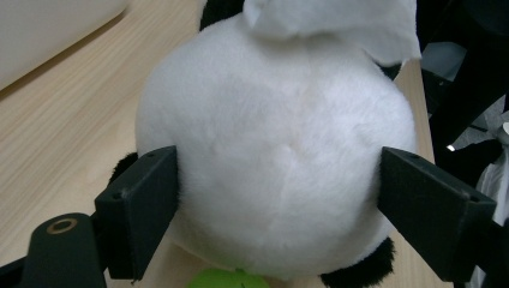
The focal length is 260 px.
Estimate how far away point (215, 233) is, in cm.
8.5
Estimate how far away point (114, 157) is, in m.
0.181
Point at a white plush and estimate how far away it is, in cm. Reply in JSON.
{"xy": [280, 111], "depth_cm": 7.9}
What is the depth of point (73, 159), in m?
0.176
